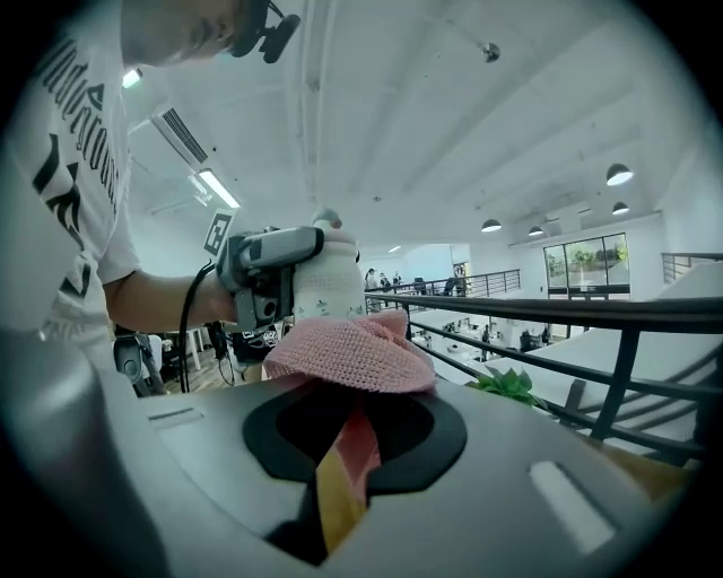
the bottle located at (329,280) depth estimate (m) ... 0.15
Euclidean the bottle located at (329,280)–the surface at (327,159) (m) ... 3.66
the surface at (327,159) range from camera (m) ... 2.84
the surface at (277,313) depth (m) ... 0.20
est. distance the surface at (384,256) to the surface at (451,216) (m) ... 2.64
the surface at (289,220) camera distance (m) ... 3.99
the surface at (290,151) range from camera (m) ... 2.35
